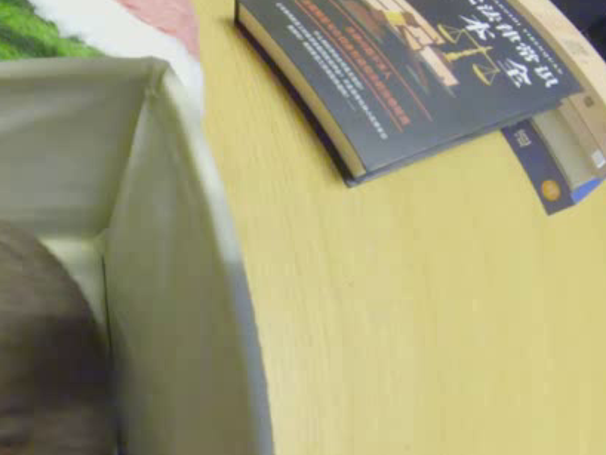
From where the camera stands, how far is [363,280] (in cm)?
30.9

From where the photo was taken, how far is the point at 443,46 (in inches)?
13.55

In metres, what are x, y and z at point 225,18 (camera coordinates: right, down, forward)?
(-0.044, -0.197, 0.359)

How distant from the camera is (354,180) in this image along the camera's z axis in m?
0.333

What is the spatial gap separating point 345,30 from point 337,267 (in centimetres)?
19.4

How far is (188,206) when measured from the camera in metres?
0.097

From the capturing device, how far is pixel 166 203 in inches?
4.39

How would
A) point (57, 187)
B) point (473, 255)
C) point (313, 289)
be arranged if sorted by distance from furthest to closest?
point (473, 255) → point (313, 289) → point (57, 187)

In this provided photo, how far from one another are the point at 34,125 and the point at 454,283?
31.5cm

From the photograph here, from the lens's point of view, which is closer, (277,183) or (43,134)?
(43,134)

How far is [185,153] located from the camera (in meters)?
0.094

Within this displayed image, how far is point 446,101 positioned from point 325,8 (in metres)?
0.115

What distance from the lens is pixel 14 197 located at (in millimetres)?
149

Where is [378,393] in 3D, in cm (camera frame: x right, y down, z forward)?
(5.5, 11.3, 28.3)

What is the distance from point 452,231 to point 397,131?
0.110m

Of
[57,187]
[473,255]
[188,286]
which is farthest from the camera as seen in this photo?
[473,255]

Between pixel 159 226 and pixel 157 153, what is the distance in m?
0.022

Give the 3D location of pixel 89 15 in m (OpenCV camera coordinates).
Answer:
(-0.077, -0.106, 0.170)

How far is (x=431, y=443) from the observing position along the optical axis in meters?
0.291

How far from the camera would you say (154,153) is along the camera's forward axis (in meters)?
0.114

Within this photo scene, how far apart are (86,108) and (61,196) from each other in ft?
0.212

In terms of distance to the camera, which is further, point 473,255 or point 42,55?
point 473,255

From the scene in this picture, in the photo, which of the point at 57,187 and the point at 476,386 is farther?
the point at 476,386
